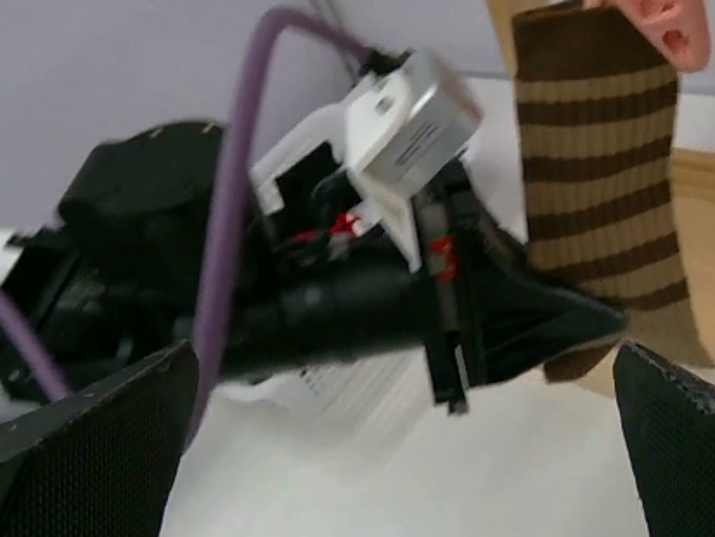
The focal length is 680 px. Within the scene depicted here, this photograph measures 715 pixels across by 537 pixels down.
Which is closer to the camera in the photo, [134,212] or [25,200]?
[134,212]

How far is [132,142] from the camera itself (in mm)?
270

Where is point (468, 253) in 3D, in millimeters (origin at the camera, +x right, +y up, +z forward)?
(45, 6, 272)

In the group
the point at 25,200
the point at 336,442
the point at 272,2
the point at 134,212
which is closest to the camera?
the point at 134,212

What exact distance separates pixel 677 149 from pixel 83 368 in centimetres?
52.4

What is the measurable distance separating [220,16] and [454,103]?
799mm

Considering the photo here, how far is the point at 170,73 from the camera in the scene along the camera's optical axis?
921 mm

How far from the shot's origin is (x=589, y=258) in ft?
1.007

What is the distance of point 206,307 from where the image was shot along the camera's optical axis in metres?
0.257

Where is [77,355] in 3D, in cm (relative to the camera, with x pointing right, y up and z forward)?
(-11.7, -3.7, 29.7)

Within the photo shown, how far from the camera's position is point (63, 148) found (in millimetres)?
855

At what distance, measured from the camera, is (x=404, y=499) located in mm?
542

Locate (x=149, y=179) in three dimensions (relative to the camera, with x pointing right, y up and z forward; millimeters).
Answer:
(-74, 32, 252)

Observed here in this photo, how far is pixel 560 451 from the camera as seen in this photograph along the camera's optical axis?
1.668 ft

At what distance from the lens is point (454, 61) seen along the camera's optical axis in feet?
3.176

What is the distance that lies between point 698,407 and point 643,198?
21.6 centimetres

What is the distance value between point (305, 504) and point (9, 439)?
0.516 meters

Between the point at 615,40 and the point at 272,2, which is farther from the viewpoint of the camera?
the point at 272,2

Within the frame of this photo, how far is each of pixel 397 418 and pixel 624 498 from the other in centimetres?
20.5

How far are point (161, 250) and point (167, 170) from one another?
2.9cm

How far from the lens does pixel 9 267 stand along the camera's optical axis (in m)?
0.312

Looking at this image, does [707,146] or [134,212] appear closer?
[134,212]

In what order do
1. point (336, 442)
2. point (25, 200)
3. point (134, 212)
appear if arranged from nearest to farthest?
point (134, 212)
point (336, 442)
point (25, 200)
